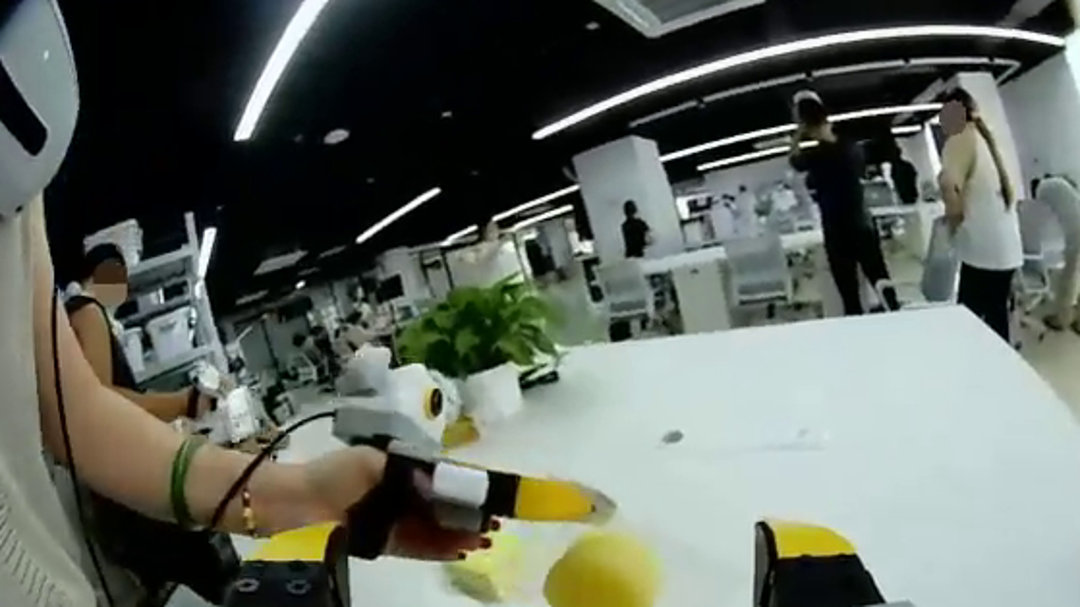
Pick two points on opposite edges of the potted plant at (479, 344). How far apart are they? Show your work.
Physical size ≈ 27.0 cm
Edges: (453, 378), (526, 286)
Apparent size = sqrt((526 - 453)^2 + (378 - 286)^2) = 117 px
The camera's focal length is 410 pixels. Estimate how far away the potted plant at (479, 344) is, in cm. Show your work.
Depth = focal length * physical size / apparent size = 410 * 27.0 / 117 = 94.6 cm
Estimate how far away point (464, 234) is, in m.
5.50
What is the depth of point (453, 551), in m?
0.25
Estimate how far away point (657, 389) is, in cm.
84.9
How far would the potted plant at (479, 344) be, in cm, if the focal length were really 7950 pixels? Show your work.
Depth = focal length * physical size / apparent size = 7950 * 27.0 / 117 = 1834.6 cm
